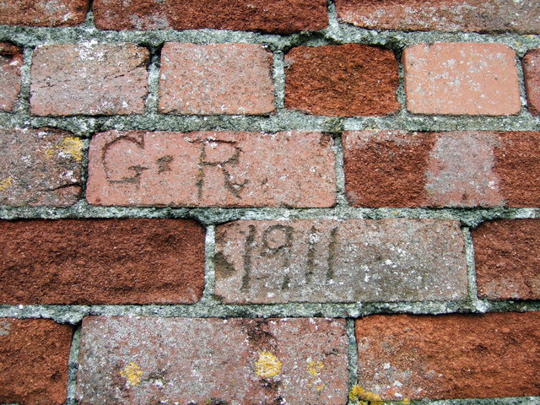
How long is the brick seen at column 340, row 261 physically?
It's 22.2 cm long.

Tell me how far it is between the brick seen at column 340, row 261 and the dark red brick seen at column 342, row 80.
About 17.0 cm, straight-line.

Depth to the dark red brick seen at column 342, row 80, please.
Roughly 55.3 cm from the viewpoint.

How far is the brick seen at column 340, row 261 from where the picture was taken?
About 52.6 cm.

